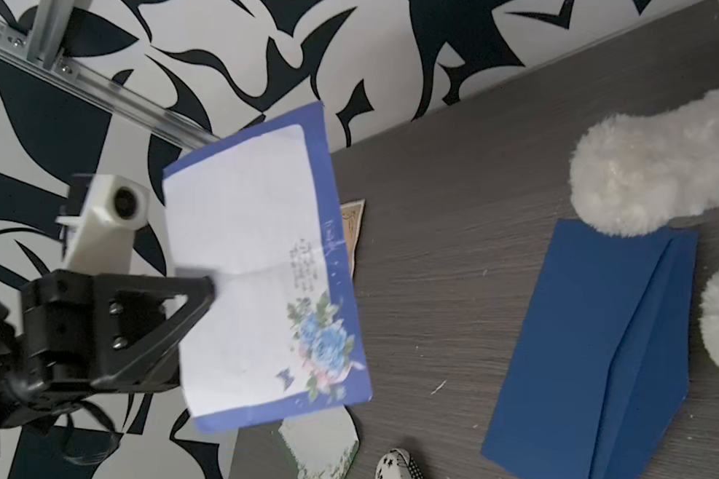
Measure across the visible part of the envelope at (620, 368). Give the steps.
Actual span ≈ 14.6 cm
Endpoints: (520, 335), (686, 390)
Apparent span = sqrt((686 - 520)^2 + (390 - 335)^2) = 175 px
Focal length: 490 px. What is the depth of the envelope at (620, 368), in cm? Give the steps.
Distance from the camera = focal length * actual span / apparent span = 490 * 14.6 / 175 = 40.9 cm
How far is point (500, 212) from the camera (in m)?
0.52
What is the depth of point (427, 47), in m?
0.57
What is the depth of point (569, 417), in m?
0.41
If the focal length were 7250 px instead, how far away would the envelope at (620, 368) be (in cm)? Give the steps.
Distance from the camera = focal length * actual span / apparent span = 7250 * 14.6 / 175 = 604.9 cm
